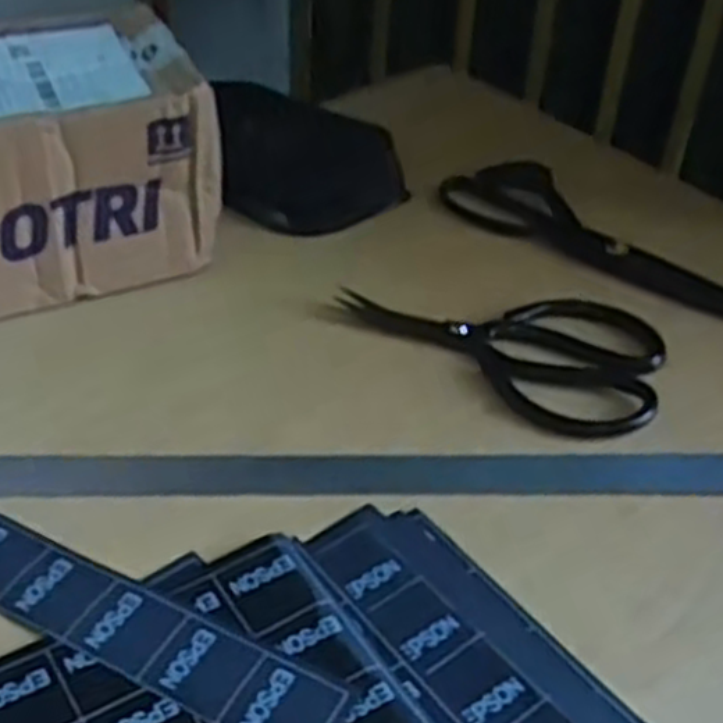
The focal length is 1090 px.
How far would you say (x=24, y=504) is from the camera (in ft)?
1.754

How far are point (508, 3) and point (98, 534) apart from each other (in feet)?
2.284

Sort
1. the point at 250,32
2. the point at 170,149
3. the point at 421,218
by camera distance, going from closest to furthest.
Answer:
the point at 170,149 < the point at 421,218 < the point at 250,32

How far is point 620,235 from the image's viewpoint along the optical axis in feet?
2.357

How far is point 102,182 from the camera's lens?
618 millimetres

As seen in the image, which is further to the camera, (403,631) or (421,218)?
(421,218)

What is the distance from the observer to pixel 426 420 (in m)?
0.588

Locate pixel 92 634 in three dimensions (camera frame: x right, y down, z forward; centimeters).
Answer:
(-11.8, 12.0, 47.3)

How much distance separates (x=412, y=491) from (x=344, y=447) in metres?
0.048

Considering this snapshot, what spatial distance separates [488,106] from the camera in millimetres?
823

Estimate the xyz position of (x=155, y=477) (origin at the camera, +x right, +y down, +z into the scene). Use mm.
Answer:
(-107, 60, 561)

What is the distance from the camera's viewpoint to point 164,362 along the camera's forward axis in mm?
624

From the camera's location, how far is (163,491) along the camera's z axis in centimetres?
55.3

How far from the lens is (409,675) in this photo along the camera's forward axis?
0.468 metres

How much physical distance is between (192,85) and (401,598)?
30.1 cm

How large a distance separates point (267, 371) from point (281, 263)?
100 millimetres

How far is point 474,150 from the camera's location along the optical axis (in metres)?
0.790

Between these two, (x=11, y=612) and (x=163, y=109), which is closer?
(x=11, y=612)

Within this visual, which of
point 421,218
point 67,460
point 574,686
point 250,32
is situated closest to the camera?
point 574,686

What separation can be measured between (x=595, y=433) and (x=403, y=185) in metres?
0.245

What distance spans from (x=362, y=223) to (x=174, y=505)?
10.38 inches

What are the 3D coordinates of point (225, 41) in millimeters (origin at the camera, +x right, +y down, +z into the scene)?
(-152, -358, 1214)
